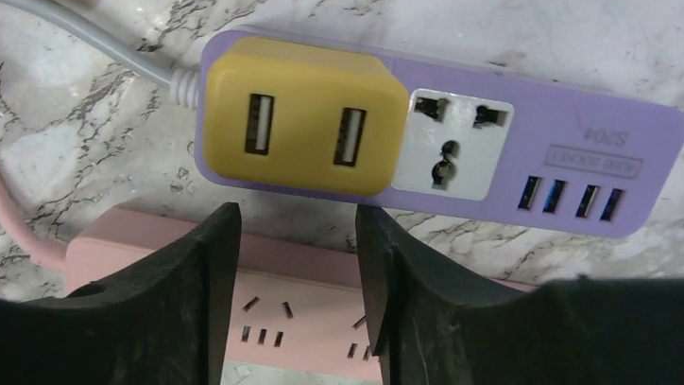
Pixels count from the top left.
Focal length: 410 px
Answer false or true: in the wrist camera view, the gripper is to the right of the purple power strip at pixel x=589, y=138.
false
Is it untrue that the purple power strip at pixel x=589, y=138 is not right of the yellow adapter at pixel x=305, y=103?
yes
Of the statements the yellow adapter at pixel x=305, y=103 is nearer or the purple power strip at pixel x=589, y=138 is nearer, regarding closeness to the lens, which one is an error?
the purple power strip is nearer
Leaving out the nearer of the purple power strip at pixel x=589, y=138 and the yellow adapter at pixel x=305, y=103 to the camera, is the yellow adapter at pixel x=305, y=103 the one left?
no
